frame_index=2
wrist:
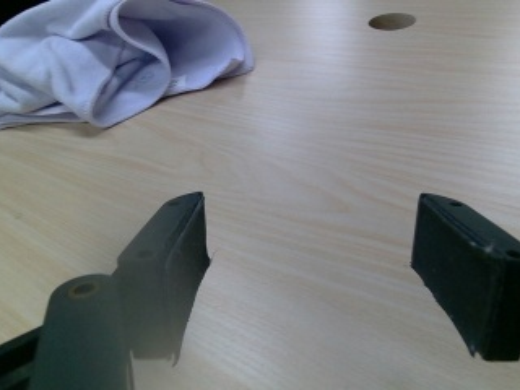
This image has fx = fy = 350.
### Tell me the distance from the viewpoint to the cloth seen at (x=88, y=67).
About 12.8 inches.

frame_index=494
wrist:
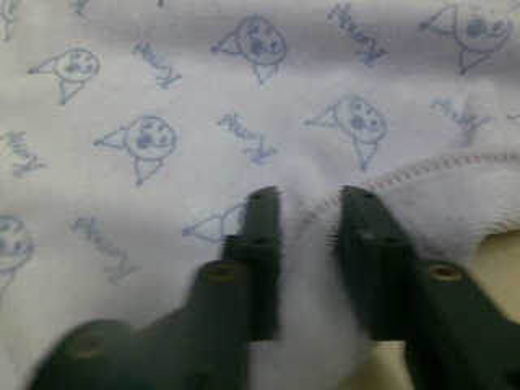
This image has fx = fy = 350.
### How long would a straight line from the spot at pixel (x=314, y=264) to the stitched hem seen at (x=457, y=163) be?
About 2.3 inches.

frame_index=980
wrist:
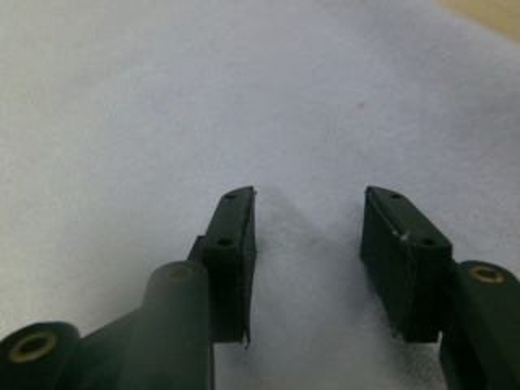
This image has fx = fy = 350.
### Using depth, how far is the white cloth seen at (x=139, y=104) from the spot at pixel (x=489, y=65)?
About 6.5 inches.

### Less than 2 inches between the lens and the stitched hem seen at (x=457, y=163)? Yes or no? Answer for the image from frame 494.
No.

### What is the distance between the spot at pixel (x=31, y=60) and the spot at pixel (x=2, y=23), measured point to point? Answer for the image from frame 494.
About 1.3 inches.

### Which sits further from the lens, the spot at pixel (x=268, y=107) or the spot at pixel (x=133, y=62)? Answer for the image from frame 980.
The spot at pixel (x=133, y=62).

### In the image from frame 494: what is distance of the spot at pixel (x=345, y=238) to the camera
About 3.7 inches.

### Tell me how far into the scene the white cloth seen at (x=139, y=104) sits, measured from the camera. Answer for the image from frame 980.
About 7.0 inches.

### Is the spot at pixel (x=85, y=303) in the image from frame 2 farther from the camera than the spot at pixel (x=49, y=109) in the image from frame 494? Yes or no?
No.

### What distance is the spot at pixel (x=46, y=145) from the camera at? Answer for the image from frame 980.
About 6.9 inches.

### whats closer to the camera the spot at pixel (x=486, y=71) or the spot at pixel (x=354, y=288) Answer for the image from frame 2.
The spot at pixel (x=354, y=288).

